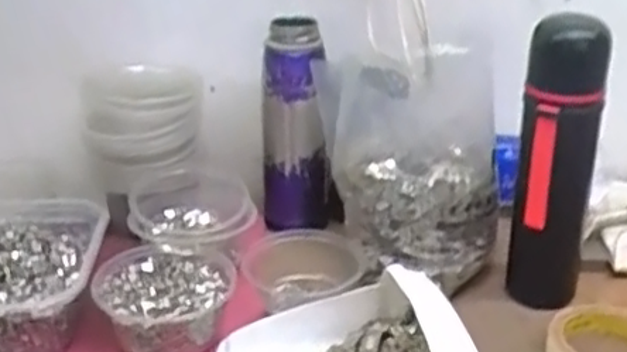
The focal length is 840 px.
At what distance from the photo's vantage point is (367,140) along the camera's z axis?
2.553 feet

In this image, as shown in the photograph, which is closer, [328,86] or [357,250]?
[357,250]

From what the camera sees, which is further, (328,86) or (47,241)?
(328,86)

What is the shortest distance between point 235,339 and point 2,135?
0.315m

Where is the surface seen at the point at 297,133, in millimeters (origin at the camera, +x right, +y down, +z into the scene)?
(-16, -42, 835)

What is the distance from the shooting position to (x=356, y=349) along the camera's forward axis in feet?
2.088

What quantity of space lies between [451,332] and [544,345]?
0.498 ft

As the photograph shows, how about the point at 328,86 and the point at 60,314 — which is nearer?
the point at 60,314

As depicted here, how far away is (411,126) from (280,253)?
6.63 inches

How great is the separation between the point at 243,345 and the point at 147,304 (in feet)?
0.274

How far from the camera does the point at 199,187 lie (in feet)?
2.699

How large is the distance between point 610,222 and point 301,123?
0.320 m

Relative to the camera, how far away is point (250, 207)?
2.509ft

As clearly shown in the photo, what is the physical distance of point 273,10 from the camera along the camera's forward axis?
3.189 ft

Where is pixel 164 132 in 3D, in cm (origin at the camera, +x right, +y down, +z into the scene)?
(-13.6, -4.0, 76.4)

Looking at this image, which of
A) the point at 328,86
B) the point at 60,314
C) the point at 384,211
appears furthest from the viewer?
the point at 328,86

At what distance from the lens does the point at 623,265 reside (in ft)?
2.611

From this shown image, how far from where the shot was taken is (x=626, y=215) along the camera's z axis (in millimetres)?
836

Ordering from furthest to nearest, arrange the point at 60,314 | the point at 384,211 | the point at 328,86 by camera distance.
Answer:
the point at 328,86, the point at 384,211, the point at 60,314

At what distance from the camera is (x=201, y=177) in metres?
0.835

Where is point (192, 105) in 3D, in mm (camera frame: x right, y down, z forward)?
(-115, -67, 794)

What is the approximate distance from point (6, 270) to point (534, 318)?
1.512ft

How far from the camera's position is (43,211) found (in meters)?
0.747
